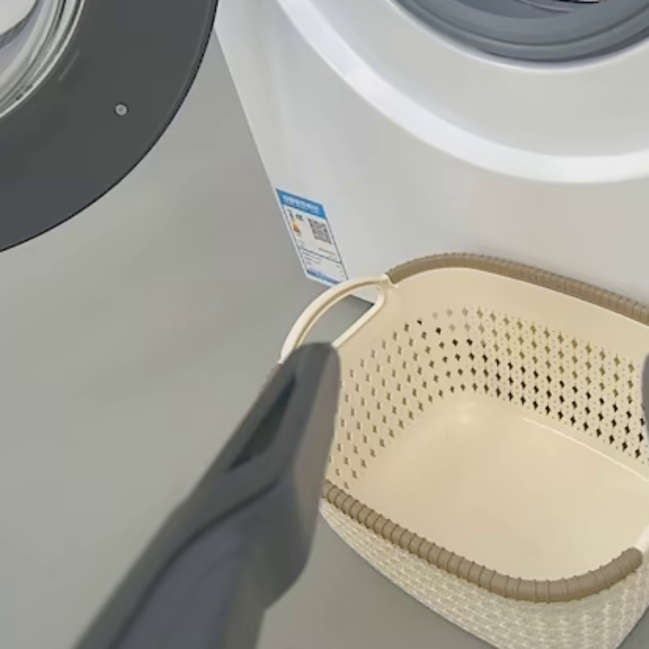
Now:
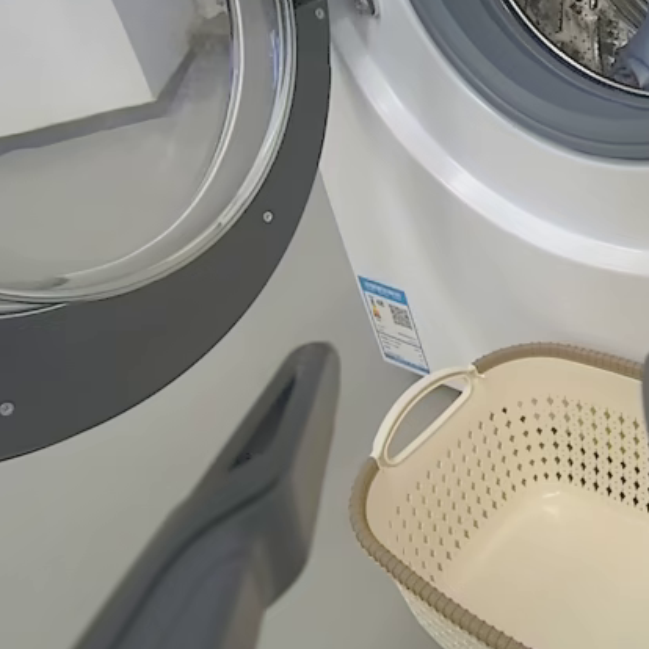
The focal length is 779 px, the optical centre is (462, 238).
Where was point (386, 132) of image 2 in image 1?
[294, 32]
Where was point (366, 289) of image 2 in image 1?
[284, 203]
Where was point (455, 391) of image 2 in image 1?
[366, 301]
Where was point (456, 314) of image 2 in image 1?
[373, 225]
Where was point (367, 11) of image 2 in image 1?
out of view
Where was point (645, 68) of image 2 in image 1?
out of view
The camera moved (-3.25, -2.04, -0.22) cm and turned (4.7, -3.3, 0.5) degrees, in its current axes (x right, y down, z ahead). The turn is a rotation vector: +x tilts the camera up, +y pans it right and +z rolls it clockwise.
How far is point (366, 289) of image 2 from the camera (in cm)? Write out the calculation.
Match in image 1: (284, 203)
Lens distortion: small
With the camera's turn undone = (284, 203) rotated by (-4.7, 3.3, -0.5) degrees = (331, 268)
Shift in x = 331 - 366 = -35 px
Pixels from centre = 331 - 462 = -131 px
Depth = (focal length × move right - pixels from centre × move ahead) / shift = (779 × (-3.25) - (-131) × (-0.22)) / (-35) = (-2531.75 - 28.82) / (-35) = -2560.57 / (-35) = 73.2 cm
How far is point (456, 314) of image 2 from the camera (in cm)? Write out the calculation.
Match in image 1: (373, 225)
Lens distortion: small
With the camera's turn undone = (373, 225) rotated by (-4.7, 3.3, -0.5) degrees = (418, 289)
Shift in x = 418 - 456 = -38 px
Pixels from centre = 418 - 462 = -44 px
Depth = (focal length × move right - pixels from centre × move ahead) / shift = (779 × (-3.25) - (-44) × (-0.22)) / (-38) = (-2531.75 - 9.68) / (-38) = -2541.43 / (-38) = 66.9 cm
